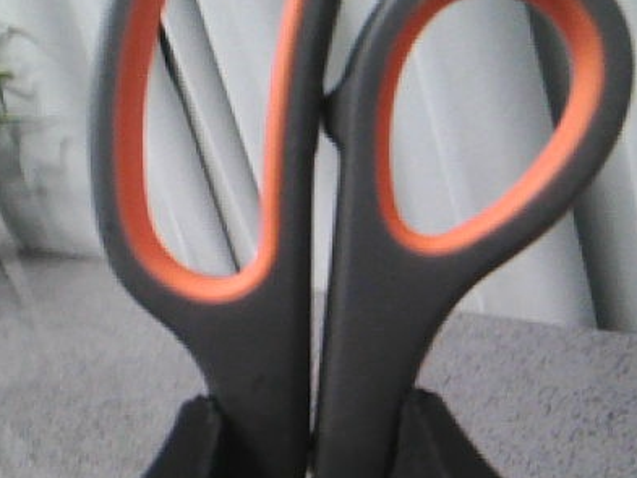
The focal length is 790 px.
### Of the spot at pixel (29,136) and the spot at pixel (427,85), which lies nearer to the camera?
The spot at pixel (427,85) sits closer.

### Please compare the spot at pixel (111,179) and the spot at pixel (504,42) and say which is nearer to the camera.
The spot at pixel (111,179) is in front.

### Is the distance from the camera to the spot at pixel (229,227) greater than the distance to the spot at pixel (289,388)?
yes

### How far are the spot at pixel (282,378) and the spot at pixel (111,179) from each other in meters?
About 0.038 m.

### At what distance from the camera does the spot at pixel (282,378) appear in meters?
Around 0.105 m.

